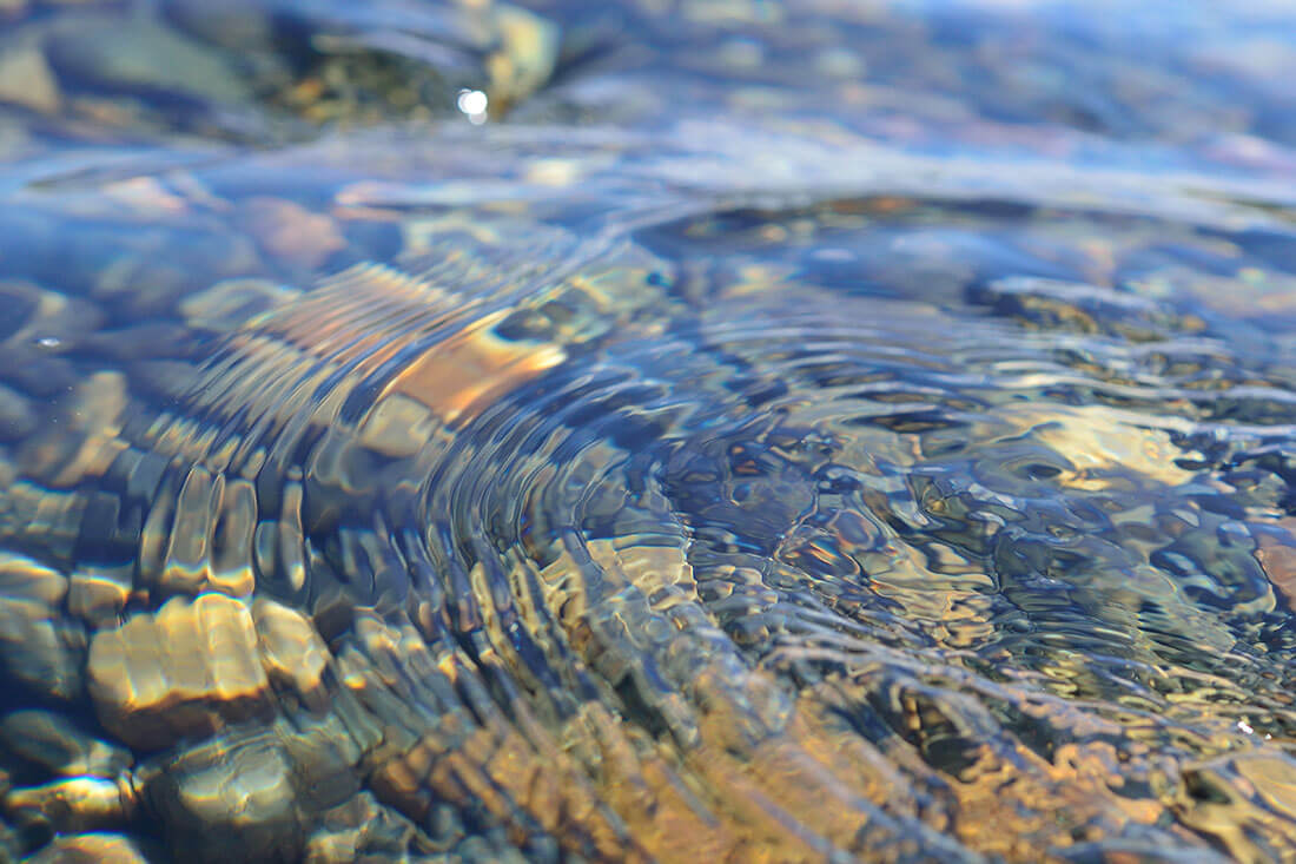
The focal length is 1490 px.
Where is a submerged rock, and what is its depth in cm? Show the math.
Location: (178, 672)
Edge pixels: (93, 700), (256, 644)
Span in the image = sqrt((256 - 93)^2 + (700 - 644)^2) = 172 px
Actual span ≈ 5.5 cm
Depth = focal length * actual span / span in the image = 1490 * 5.5 / 172 = 47.6 cm
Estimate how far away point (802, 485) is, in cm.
55.2
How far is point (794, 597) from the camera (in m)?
0.50
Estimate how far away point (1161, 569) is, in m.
0.52
